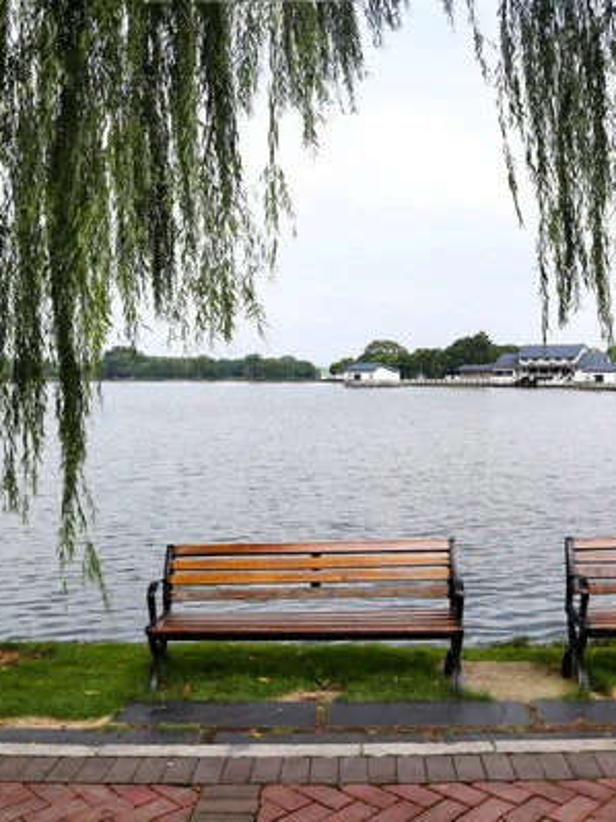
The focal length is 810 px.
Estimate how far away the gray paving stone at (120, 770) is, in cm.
378.7
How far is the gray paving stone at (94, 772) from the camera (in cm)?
380.9
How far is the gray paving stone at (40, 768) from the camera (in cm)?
380.7
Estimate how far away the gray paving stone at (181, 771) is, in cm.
378.1
